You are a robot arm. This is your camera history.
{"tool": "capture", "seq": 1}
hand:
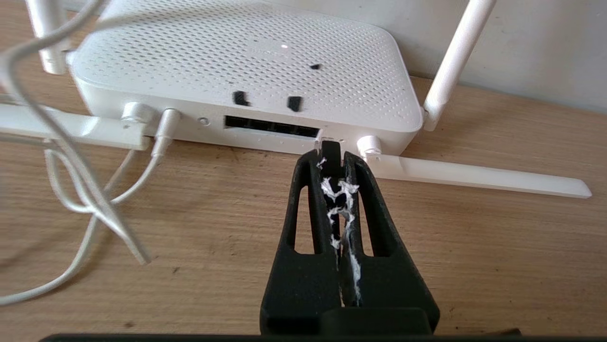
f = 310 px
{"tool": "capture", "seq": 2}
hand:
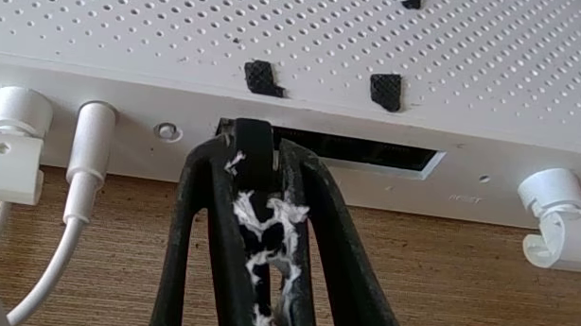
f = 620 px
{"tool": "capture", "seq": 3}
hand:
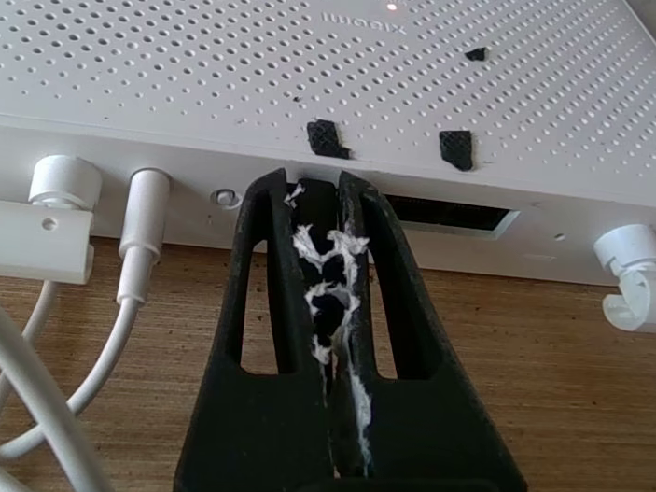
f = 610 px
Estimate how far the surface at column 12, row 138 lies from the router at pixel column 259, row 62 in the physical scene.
Around 5.8 centimetres.

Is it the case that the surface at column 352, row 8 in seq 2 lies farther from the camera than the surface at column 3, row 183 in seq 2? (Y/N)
Y.

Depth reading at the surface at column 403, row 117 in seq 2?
Around 15.1 centimetres.

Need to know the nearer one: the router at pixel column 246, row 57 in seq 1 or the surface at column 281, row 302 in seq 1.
The surface at column 281, row 302 in seq 1.

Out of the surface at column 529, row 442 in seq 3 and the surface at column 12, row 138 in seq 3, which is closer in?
The surface at column 12, row 138 in seq 3.

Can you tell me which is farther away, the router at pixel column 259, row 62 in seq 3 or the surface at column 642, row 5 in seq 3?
The surface at column 642, row 5 in seq 3.

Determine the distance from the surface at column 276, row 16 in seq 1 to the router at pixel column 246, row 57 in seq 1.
Around 5.8 centimetres.

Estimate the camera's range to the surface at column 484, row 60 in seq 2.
Around 17.3 centimetres.

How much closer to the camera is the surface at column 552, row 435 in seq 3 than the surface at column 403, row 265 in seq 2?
2.2 centimetres.

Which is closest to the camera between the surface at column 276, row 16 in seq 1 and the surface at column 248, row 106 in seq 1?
The surface at column 248, row 106 in seq 1.

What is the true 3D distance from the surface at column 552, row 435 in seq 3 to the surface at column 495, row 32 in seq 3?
Around 10.8 centimetres.

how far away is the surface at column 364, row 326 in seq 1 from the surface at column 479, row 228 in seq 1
Around 17.0 centimetres.

